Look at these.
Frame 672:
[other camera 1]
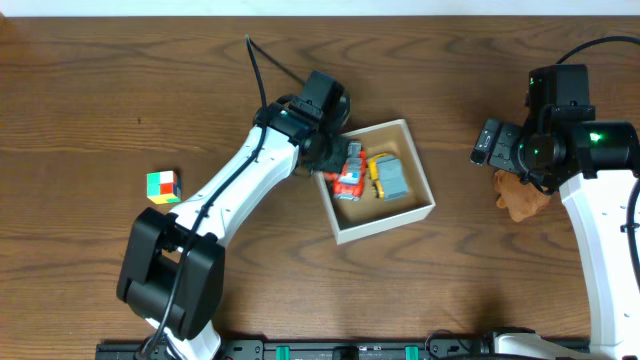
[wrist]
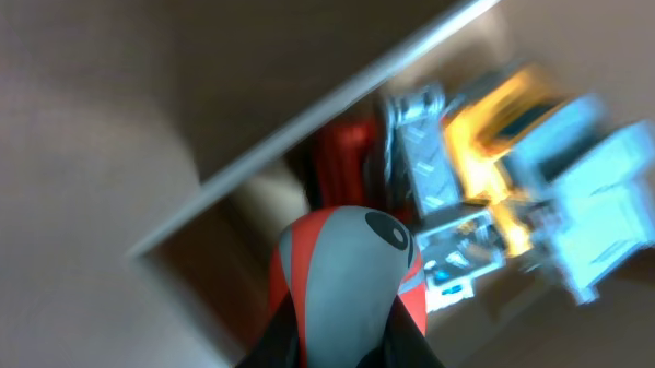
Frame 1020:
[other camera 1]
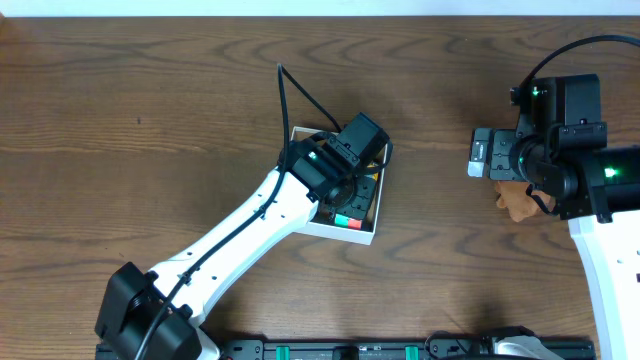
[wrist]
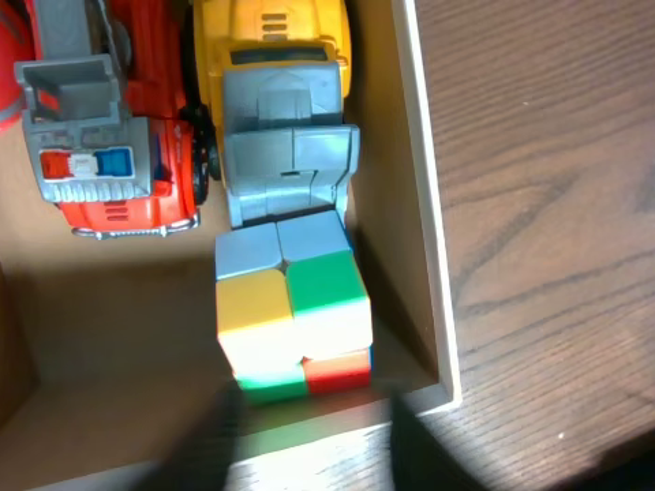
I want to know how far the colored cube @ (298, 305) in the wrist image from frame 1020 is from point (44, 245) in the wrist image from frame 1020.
0.155 m

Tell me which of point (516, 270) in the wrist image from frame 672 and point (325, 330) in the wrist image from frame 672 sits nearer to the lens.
Point (325, 330) in the wrist image from frame 672

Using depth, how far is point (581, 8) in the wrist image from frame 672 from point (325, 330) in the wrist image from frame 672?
0.248 m

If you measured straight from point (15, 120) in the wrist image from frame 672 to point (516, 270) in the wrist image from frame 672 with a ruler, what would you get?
0.283 m

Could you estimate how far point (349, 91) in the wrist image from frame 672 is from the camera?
0.188 m

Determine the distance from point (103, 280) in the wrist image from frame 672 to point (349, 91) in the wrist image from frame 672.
0.157 m

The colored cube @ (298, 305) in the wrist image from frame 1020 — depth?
0.131 m

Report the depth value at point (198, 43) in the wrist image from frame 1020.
0.146 m

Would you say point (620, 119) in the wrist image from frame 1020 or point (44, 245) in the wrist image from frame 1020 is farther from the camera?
Point (620, 119) in the wrist image from frame 1020

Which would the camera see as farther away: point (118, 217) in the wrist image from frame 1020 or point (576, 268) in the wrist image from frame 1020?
Point (576, 268) in the wrist image from frame 1020

